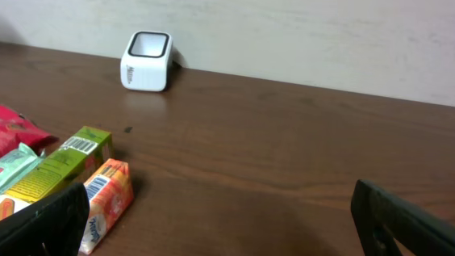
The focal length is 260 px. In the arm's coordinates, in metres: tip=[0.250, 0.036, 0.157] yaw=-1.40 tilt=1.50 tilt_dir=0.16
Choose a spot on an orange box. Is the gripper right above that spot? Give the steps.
Orange box: pixel (105, 199)
Where the gripper would land: below the image
Error right in the image: about -0.094 m
Error up in the image: about 0.100 m
Image right, in the arm's axes = (cos(yaw), sin(yaw)) = (cos(-1.40), sin(-1.40)) = (0.170, -0.985)
Image up, in the arm's axes = (-sin(yaw), cos(yaw)) = (0.985, 0.170)
Move = error right * image right + error up * image up = -0.094 * (0.170, -0.985) + 0.100 * (0.985, 0.170) = (0.083, 0.110) m
New position = tip + move = (0.250, 0.036) + (0.083, 0.110) = (0.333, 0.146) m
Distance to move = sqrt(0.083^2 + 0.110^2) = 0.138 m
Lined up (within 0.02 m)? 0.138 >= 0.02, so no
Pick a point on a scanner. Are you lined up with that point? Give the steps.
Scanner: pixel (148, 60)
Where the gripper would land: below the image
Error right in the image: about -0.124 m
Error up in the image: about 0.402 m
Image right, in the arm's axes = (cos(yaw), sin(yaw)) = (cos(-1.40), sin(-1.40)) = (0.170, -0.985)
Image up, in the arm's axes = (-sin(yaw), cos(yaw)) = (0.985, 0.170)
Move = error right * image right + error up * image up = -0.124 * (0.170, -0.985) + 0.402 * (0.985, 0.170) = (0.375, 0.190) m
New position = tip + move = (0.250, 0.036) + (0.375, 0.190) = (0.625, 0.226) m
Distance to move = sqrt(0.375^2 + 0.190^2) = 0.420 m
Lined up (within 0.02 m)? 0.420 >= 0.02, so no
